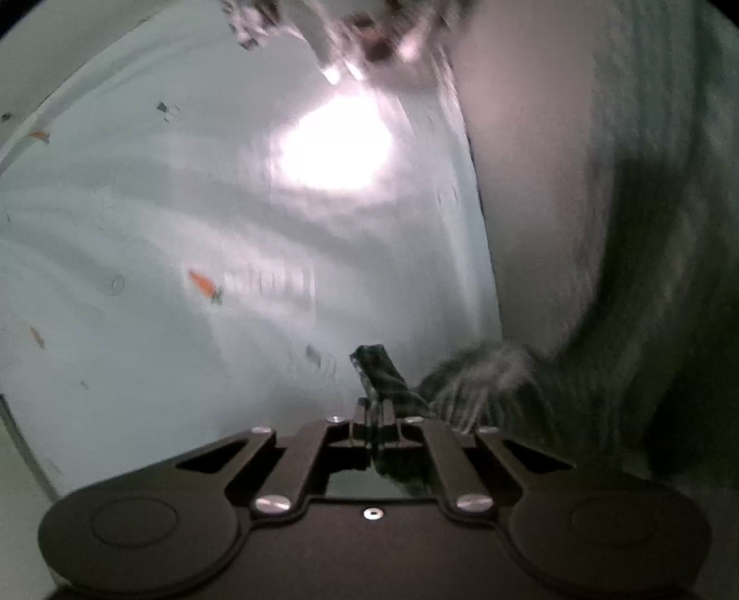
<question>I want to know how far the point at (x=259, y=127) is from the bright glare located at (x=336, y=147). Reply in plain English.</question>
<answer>It comes to 4.4 in.</answer>
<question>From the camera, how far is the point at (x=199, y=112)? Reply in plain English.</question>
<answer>Its depth is about 14.8 in.</answer>
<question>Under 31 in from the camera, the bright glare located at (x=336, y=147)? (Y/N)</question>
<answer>Y</answer>
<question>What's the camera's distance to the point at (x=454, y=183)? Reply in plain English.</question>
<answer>17.6 in or so.</answer>
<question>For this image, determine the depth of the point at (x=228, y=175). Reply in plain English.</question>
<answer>The point at (x=228, y=175) sits about 16.1 in away.</answer>
